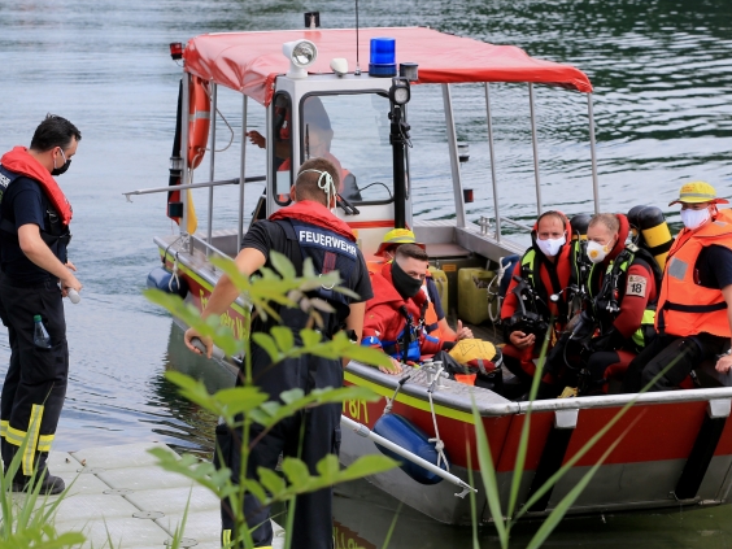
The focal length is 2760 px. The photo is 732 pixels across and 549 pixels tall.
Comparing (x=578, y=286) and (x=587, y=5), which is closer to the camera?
(x=578, y=286)

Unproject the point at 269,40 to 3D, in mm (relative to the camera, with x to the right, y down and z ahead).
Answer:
(-621, -1499, 17717)

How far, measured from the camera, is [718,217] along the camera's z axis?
1259cm

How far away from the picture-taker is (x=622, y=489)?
12862mm

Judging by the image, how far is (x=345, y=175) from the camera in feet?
53.5

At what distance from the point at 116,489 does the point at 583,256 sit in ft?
10.4

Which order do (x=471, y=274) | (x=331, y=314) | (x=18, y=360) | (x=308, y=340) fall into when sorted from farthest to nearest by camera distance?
(x=471, y=274)
(x=18, y=360)
(x=331, y=314)
(x=308, y=340)

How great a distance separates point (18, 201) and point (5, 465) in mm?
1356

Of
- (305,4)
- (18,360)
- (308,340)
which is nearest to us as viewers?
(308,340)

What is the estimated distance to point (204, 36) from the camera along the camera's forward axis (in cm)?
1852

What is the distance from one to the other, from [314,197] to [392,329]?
363 centimetres

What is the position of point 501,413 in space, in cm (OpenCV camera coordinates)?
(56, 58, 1145)

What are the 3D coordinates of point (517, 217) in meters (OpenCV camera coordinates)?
(1.57, -0.59, 28.56)

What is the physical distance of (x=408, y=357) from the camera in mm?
13751

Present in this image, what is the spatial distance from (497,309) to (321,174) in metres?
7.12

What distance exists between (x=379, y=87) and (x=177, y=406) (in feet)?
12.4

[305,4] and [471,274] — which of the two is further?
[305,4]

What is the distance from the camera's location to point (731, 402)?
12161 mm

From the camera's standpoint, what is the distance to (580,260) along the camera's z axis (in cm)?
1408

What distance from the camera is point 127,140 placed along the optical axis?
36.0 meters

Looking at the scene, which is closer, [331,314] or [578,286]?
[331,314]

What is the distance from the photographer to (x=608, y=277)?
13677 millimetres

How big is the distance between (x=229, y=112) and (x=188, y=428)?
22.1 metres
